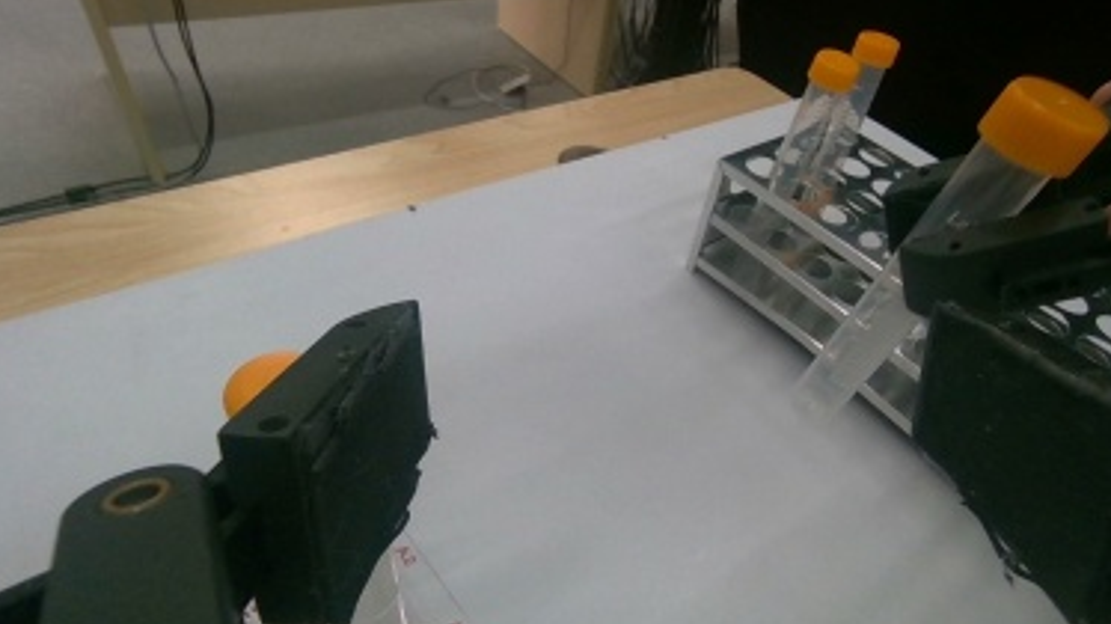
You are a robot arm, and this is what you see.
the orange cap near (1044, 129) aperture needed	20 millimetres
camera-to-orange cap near (1044, 129) distance	125 millimetres
